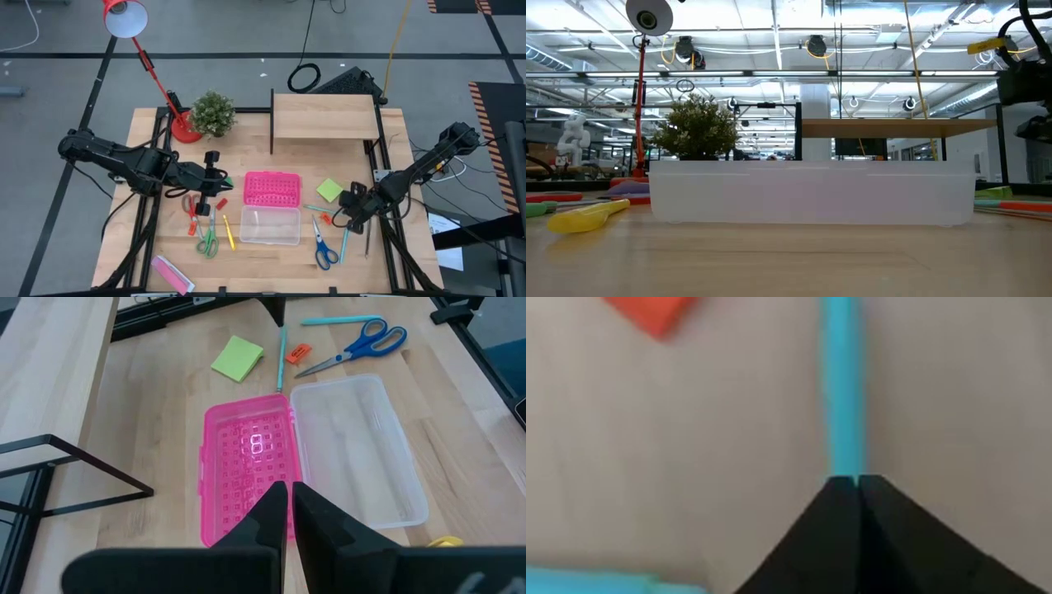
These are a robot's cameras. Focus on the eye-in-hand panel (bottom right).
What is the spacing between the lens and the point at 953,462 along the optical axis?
0.404ft

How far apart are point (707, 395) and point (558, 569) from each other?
0.051m

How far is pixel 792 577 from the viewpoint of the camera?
70 millimetres

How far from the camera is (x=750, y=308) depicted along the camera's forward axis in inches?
4.97

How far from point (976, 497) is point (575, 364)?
0.086 m

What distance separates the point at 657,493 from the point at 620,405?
0.065ft

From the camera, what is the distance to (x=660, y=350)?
130 mm

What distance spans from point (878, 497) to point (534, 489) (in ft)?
0.264

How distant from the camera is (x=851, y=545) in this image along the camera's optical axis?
0.079m

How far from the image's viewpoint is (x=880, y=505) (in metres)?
0.092

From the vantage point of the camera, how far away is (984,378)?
4.74 inches

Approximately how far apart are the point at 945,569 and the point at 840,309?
0.063m

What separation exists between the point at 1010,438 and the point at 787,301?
5.1cm

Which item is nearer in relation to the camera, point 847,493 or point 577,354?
point 847,493

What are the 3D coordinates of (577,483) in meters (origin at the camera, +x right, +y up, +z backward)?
(-0.045, -0.008, -0.136)

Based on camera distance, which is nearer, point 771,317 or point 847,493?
point 847,493

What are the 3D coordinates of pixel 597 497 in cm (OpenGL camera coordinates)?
(-4.1, -1.1, -13.6)

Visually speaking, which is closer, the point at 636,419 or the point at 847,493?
the point at 847,493

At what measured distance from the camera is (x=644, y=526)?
5.31 inches

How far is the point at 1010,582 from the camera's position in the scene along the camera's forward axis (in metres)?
0.069

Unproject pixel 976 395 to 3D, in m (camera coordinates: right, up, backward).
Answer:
(0.036, 0.010, -0.121)
